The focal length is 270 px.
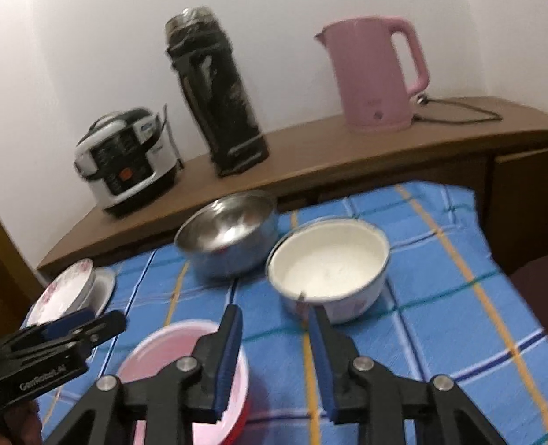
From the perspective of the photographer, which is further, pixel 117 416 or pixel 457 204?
pixel 457 204

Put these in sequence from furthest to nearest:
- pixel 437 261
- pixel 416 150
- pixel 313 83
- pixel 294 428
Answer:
pixel 313 83 → pixel 416 150 → pixel 437 261 → pixel 294 428

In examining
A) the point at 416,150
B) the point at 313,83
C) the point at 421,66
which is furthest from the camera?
the point at 313,83

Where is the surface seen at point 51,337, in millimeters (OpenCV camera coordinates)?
(-191, 93, 156)

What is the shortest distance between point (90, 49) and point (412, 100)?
1012 mm

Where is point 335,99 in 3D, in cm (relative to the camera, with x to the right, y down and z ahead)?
(17.5, -35.3, 70.3)

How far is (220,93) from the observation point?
0.427 meters

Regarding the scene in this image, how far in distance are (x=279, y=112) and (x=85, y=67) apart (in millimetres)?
672

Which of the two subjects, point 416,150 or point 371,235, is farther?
point 416,150

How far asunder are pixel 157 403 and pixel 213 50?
487 millimetres

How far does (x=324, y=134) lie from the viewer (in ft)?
1.816

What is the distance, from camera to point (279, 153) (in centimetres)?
52.0

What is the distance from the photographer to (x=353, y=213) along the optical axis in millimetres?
343

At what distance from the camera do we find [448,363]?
5.70 inches

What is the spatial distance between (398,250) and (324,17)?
677 millimetres

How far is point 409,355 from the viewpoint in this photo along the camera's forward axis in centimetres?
16.4

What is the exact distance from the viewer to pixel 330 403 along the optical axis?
6.4 centimetres

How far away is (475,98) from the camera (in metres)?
0.593

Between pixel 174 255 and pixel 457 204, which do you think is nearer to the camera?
pixel 457 204

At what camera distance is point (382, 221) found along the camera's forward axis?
0.309m

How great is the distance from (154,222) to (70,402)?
32.4cm

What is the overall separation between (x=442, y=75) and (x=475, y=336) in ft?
2.634

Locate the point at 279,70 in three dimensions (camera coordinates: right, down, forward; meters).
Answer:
(0.017, -0.424, 0.667)
